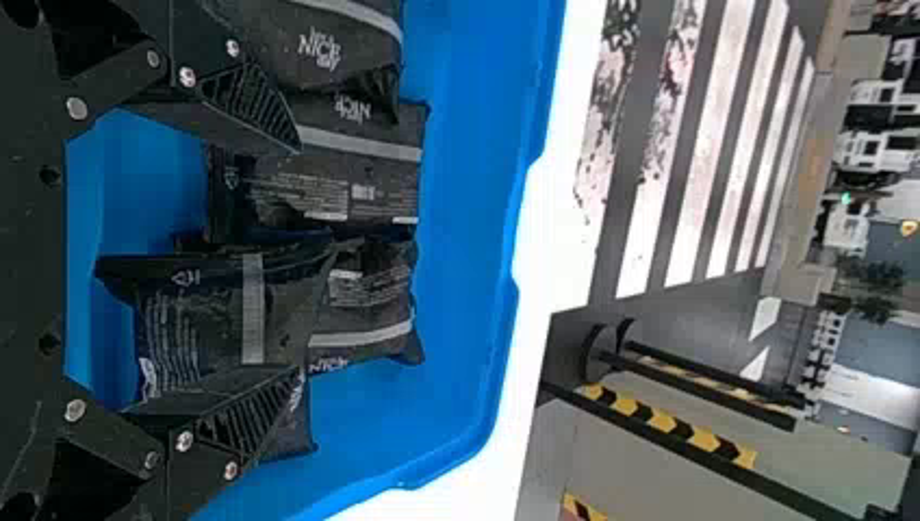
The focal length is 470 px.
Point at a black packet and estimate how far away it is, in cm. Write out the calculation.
Location: (350, 181)
Opposite edges: (208, 176), (419, 152)
Span in the image = √((419 - 208)² + (176 - 152)²) = 212 px
Real span ≈ 11.5 cm
Distance from the camera = focal length × real span / span in the image = 470 × 11.5 / 212 = 25.5 cm
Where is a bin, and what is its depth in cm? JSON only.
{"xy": [404, 417], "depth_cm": 31.6}
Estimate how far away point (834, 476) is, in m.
1.92
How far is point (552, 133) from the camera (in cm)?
42.7
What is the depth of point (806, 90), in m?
4.95
